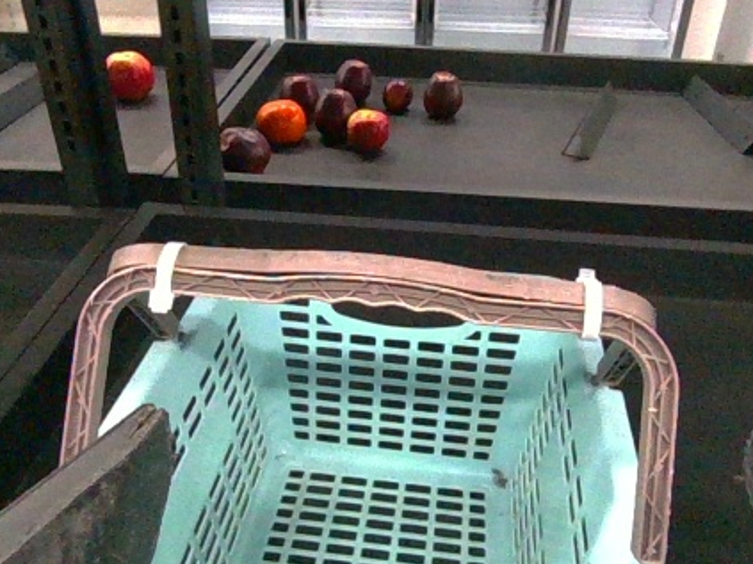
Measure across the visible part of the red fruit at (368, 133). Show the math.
True size ≈ 7.7 cm
Opposite edges: (368, 109), (368, 153)
Size in pixels = 153 − 109 = 44 px
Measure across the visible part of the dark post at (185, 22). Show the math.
True size ≈ 5.1 cm
Opposite edges: (160, 25), (208, 20)
Size in pixels = √((208 − 160)² + (25 − 20)²) = 48 px
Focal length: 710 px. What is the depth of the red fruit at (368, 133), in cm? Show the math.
Distance = focal length × true size / size in pixels = 710 × 7.7 / 44 = 124.2 cm
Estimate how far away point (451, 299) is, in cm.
30.7
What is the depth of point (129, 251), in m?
0.33
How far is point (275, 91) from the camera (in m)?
1.46
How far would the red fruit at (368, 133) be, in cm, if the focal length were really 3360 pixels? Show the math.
Distance = focal length × true size / size in pixels = 3360 × 7.7 / 44 = 588.0 cm
